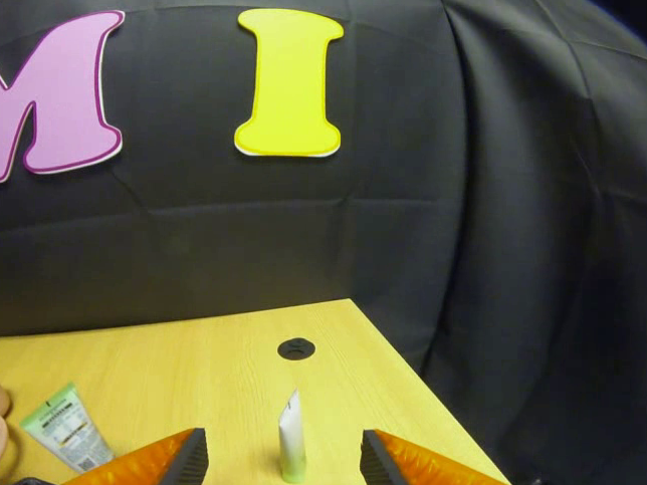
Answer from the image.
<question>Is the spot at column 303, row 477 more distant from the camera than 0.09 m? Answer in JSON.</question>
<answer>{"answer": true}</answer>
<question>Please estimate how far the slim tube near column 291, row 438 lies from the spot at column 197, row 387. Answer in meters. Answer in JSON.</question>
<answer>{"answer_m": 0.208}</answer>
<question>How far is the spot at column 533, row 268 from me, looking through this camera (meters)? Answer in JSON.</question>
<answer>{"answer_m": 0.549}</answer>
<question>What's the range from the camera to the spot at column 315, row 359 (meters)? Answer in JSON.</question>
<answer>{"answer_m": 0.424}</answer>
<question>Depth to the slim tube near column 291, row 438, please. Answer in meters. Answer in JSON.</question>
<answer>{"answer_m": 0.199}</answer>
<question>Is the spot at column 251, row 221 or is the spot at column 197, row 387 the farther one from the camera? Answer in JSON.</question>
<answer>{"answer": "spot at column 251, row 221"}</answer>
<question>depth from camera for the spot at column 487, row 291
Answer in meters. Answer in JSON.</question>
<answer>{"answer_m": 0.625}</answer>
